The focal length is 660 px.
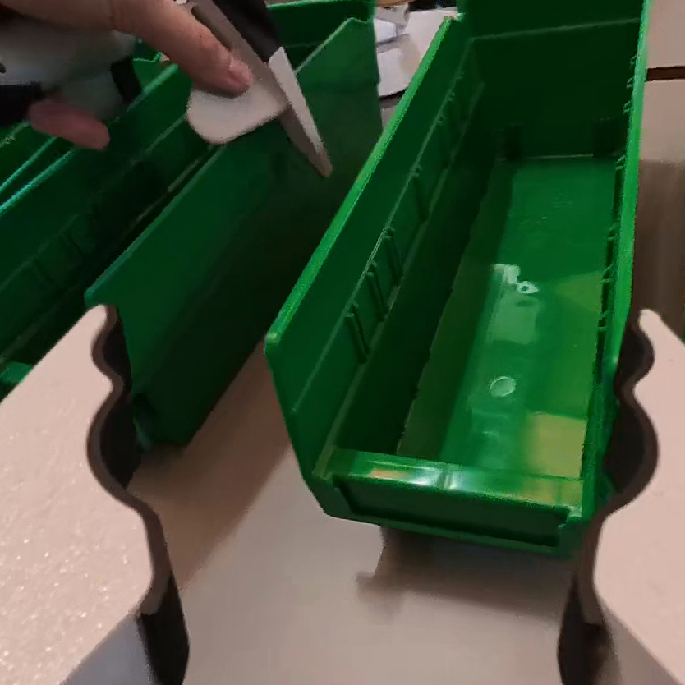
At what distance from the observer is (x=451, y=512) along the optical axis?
217 millimetres

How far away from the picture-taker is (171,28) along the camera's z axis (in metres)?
0.270

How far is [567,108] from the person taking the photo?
1.285ft

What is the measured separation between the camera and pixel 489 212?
39.1 cm

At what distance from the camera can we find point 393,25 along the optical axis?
61.4 cm

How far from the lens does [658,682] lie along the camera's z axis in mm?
61

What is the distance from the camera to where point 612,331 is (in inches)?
6.76
